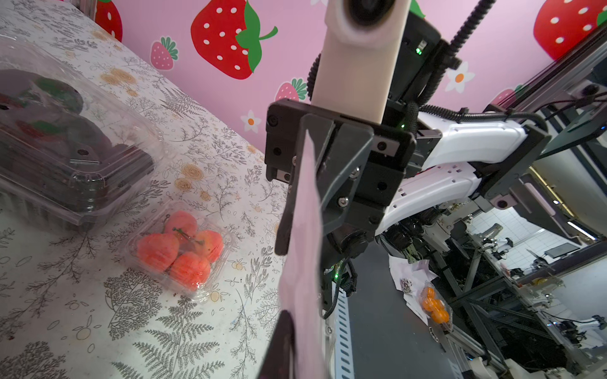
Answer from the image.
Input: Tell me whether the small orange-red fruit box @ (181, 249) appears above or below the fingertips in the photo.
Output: above
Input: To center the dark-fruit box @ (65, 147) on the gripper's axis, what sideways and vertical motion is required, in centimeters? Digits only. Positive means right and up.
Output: -20.8, 3.9
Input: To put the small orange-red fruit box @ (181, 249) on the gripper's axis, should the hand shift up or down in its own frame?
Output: down
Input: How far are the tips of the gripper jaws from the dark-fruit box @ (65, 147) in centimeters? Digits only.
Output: 24.7
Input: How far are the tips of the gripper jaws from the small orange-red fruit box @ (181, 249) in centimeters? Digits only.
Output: 19.4
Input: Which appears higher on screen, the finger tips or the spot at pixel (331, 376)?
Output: the finger tips
